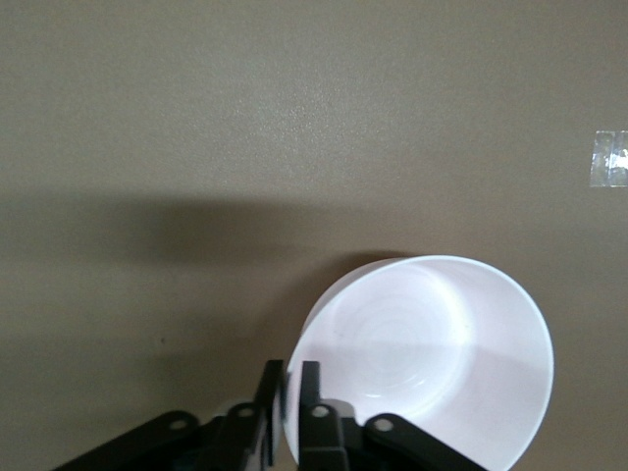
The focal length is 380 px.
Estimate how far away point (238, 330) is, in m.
0.189
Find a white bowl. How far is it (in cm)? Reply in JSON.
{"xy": [435, 340], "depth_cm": 20.3}
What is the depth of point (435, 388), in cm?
20.4
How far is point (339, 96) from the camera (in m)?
0.174
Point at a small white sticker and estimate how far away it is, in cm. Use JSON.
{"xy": [609, 164], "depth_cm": 20.1}
